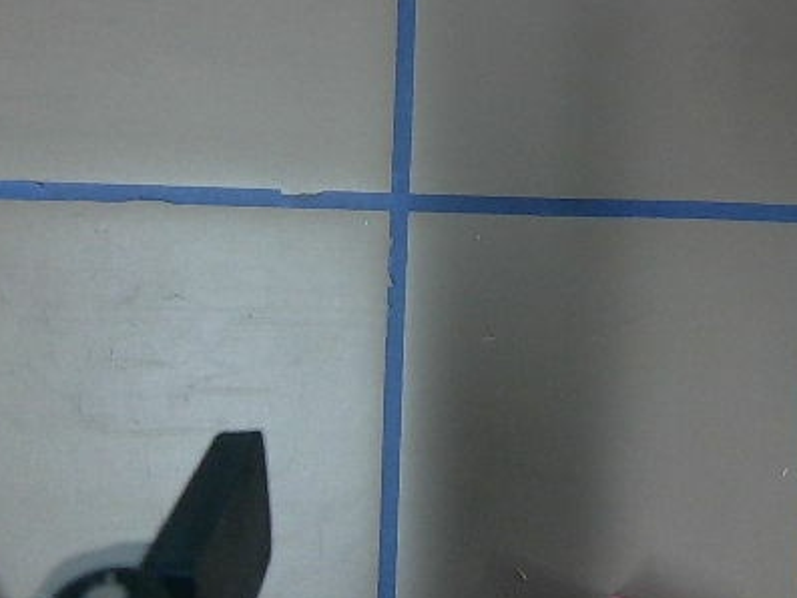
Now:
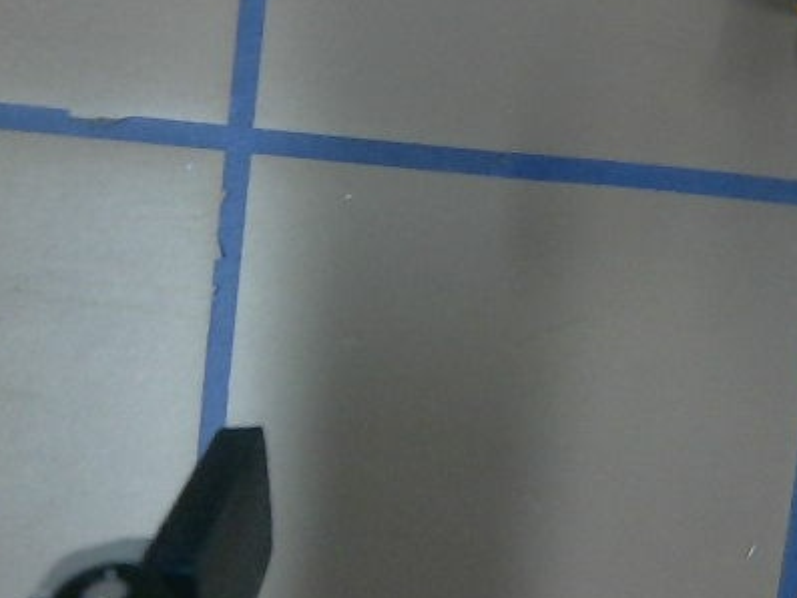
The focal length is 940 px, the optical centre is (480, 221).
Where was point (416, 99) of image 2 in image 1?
[521, 165]
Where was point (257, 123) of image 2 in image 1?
[412, 190]
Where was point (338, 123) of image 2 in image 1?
[467, 186]
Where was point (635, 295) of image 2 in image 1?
[684, 294]
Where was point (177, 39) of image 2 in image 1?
[353, 135]
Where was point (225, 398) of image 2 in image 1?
[400, 385]
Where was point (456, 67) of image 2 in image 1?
[548, 141]
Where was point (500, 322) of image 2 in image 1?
[590, 319]
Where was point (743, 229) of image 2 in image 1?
[759, 242]
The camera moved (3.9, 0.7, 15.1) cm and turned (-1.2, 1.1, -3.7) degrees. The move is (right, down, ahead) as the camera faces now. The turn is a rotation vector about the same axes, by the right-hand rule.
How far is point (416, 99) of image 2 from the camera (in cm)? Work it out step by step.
Match in image 1: (521, 165)
Lens distortion: small
With the camera's turn undone = (521, 165) rotated by (1.2, -1.1, 3.7) degrees = (507, 147)
Disparity in x = 507 - 416 = 91 px
Pixels from centre = 507 - 480 = 27 px
Depth = (focal length × move right - pixels from centre × move ahead) / disparity = (940 × 3.9 - 27 × 15.1) / 91 = (3666 - 407.7) / 91 = 3258.3 / 91 = 35.8 cm
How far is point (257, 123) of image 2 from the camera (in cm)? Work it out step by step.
Match in image 1: (412, 190)
Lens distortion: small
With the camera's turn undone = (412, 190) rotated by (1.2, -1.1, 3.7) degrees = (397, 165)
Disparity in x = 397 - 257 = 140 px
Pixels from centre = 397 - 480 = -83 px
Depth = (focal length × move right - pixels from centre × move ahead) / disparity = (940 × 3.9 - (-83) × 15.1) / 140 = (3666 - (-1253.3)) / 140 = 4919.3 / 140 = 35.1 cm
